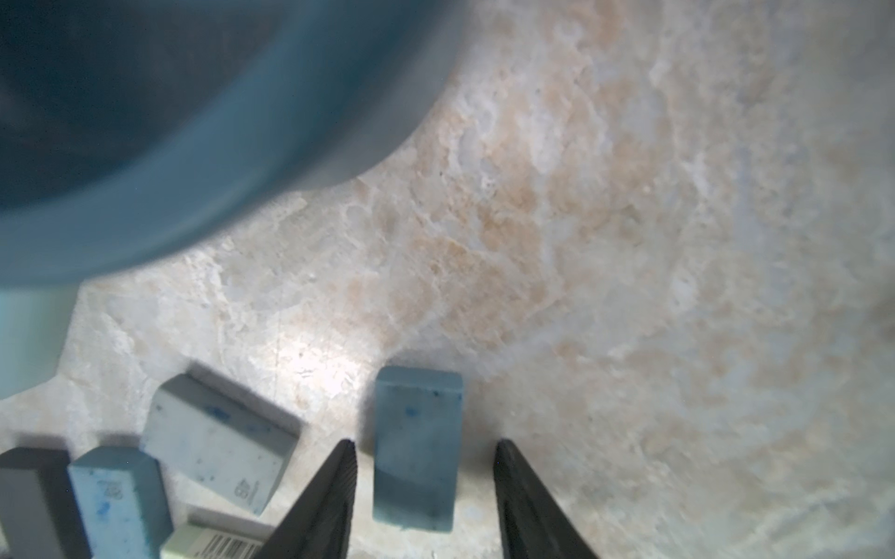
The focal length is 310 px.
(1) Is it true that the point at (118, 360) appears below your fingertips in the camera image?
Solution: no
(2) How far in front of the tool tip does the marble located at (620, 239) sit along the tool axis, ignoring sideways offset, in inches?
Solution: 0.6 inches
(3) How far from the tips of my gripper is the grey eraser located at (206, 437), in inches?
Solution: 2.7 inches
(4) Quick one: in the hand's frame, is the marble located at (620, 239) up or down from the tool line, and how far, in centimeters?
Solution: up by 6.0 centimeters
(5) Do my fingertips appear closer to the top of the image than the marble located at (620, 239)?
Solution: no
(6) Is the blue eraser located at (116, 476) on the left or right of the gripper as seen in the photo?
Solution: left
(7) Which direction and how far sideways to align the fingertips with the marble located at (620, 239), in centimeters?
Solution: right by 5.0 centimeters
